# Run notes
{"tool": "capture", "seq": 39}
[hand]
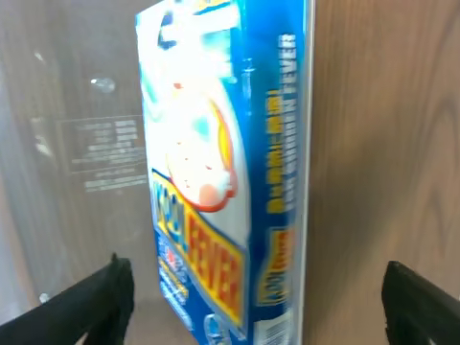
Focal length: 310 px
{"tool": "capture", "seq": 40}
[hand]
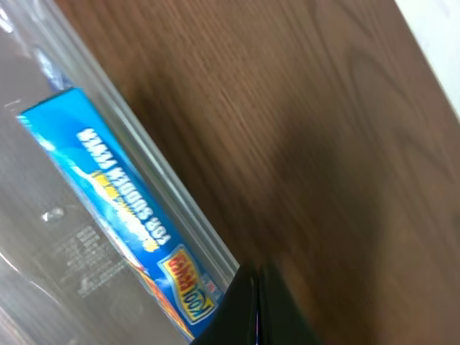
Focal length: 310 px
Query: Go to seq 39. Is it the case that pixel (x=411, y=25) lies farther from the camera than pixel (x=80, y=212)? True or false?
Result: True.
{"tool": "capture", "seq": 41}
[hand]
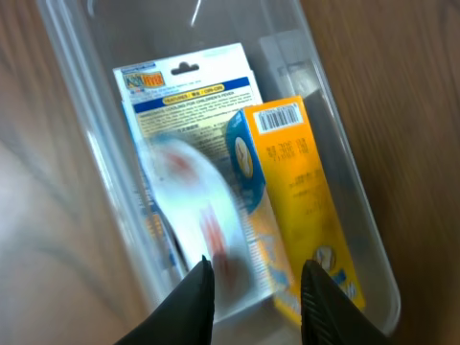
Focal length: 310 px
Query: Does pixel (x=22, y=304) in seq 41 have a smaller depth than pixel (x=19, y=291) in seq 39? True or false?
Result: False.
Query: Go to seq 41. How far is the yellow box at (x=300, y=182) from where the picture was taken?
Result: 7.1 in.
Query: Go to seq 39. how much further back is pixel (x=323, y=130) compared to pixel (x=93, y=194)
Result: 2.2 in.
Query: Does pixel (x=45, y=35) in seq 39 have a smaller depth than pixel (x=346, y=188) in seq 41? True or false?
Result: True.
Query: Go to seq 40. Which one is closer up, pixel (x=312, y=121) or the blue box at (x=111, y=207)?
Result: The blue box at (x=111, y=207).
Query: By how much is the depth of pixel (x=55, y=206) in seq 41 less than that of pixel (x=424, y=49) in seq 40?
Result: 4.6 in.
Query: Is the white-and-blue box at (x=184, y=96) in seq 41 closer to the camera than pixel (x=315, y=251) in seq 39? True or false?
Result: True.
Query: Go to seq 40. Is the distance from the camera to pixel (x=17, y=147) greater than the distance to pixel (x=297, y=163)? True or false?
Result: False.
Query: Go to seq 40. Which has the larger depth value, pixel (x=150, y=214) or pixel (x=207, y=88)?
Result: Pixel (x=207, y=88).
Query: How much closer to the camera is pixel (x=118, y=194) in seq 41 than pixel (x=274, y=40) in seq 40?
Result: 1.7 in.
